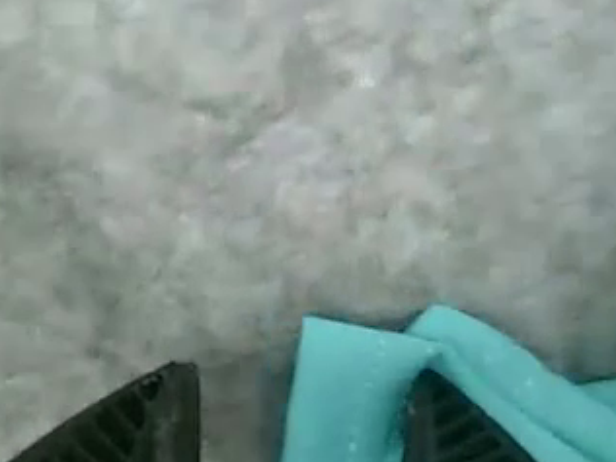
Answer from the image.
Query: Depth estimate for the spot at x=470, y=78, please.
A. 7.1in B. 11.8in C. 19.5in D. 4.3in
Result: D
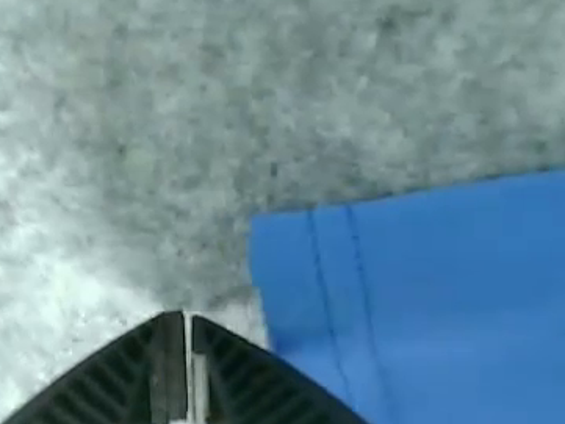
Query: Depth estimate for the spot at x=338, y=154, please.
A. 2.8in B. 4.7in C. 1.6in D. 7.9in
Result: B
